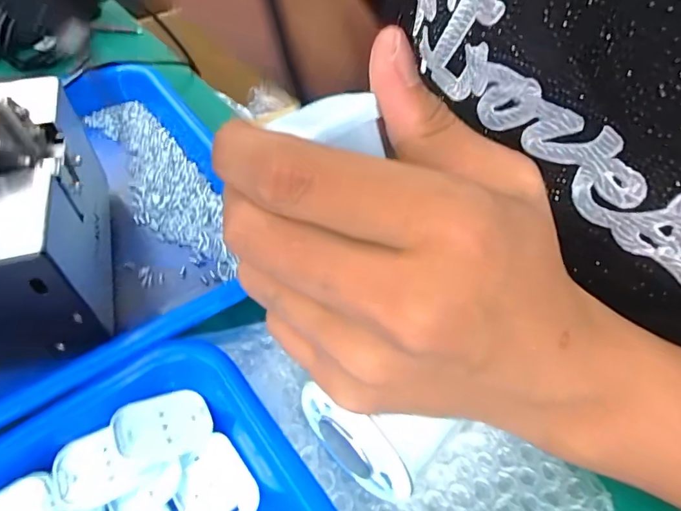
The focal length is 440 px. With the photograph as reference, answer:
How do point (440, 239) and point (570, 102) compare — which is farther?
point (570, 102)

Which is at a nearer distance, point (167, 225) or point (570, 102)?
point (570, 102)

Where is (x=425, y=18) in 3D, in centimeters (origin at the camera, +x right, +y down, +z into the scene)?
(4.2, -11.7, 21.7)

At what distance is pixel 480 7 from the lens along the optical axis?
0.177 meters

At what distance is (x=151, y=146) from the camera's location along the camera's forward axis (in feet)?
1.035

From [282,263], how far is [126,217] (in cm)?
20.5

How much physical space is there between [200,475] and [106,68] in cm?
29.2

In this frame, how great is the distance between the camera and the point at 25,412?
177 millimetres

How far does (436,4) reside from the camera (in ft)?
0.673

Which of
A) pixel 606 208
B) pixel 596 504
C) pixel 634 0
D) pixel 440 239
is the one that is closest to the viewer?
pixel 440 239

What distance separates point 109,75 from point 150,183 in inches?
4.07

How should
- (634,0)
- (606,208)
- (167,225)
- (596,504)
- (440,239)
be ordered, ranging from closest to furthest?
(440,239) → (634,0) → (606,208) → (596,504) → (167,225)

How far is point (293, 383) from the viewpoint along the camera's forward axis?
213 mm

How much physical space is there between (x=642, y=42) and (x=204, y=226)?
227 mm

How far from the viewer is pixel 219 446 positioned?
19.1cm

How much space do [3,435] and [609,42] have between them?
0.259m

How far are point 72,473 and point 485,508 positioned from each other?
0.171 m

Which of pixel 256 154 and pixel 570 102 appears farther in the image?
pixel 570 102

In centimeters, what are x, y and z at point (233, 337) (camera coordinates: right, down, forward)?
(-5.8, 4.4, 23.2)

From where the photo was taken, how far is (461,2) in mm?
187

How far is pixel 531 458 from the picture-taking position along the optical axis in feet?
0.667

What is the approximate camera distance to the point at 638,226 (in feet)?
0.507

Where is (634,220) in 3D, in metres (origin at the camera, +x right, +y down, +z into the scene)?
(0.102, -0.012, 0.154)
